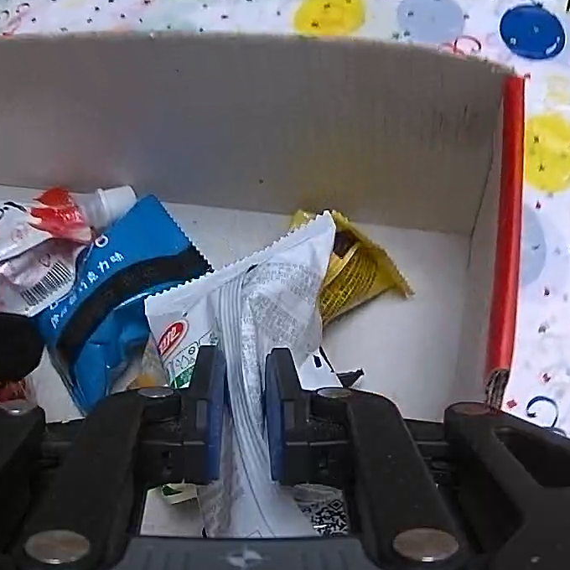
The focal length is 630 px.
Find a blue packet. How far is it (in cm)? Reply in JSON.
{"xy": [97, 332], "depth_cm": 24.0}
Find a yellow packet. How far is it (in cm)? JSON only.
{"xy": [358, 275], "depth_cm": 24.8}
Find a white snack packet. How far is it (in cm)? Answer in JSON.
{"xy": [251, 309], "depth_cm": 13.9}
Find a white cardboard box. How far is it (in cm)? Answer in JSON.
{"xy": [241, 132], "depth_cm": 24.0}
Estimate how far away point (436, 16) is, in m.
0.328
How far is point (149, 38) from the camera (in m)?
0.209
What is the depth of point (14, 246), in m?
0.250
